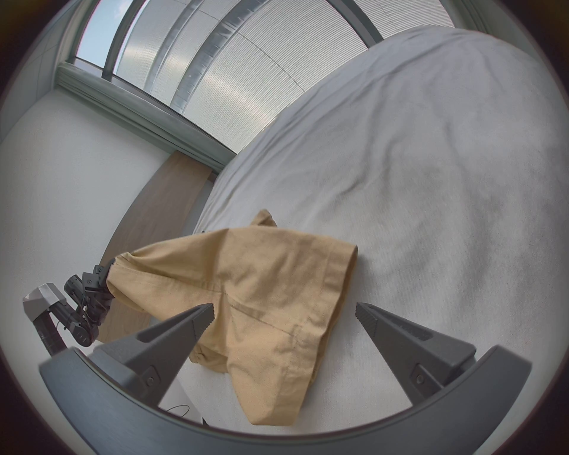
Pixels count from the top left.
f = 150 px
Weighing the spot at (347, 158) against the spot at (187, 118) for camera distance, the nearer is the spot at (347, 158).
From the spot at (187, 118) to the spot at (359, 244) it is 1.561 metres.
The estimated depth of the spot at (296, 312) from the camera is 0.140 metres.
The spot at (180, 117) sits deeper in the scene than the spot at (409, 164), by 0.816 metres.
